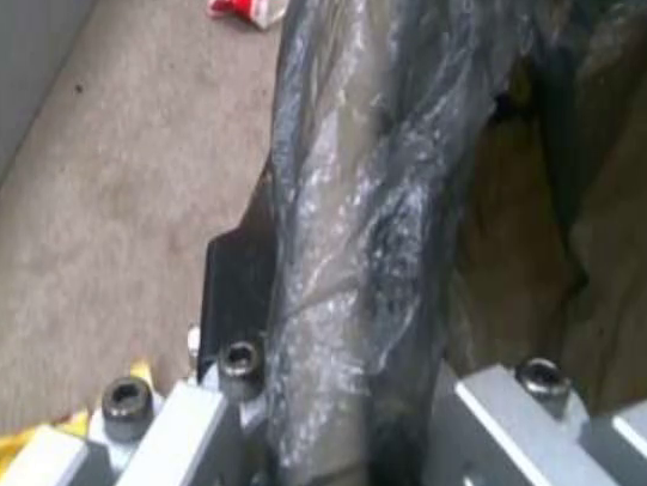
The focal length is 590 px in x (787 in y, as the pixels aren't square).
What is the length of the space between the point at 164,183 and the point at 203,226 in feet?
0.238

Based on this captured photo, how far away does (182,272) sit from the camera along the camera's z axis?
0.599m

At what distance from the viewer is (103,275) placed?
593 millimetres

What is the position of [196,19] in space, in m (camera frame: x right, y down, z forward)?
(-0.186, -0.245, 0.830)

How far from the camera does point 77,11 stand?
2.581 feet

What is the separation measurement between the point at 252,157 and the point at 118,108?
19.2 centimetres

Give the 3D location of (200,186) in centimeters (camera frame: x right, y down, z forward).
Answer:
(-14.3, -4.9, 66.3)

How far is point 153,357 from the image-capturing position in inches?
21.58

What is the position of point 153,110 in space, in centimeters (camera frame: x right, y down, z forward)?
(-22.0, -12.8, 72.9)

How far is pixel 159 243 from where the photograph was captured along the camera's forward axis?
0.618 meters

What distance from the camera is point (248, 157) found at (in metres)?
0.686

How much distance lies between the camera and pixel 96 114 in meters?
0.715

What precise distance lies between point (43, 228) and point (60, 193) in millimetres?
41

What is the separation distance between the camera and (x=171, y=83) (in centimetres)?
75.6

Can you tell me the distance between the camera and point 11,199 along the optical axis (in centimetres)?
63.5
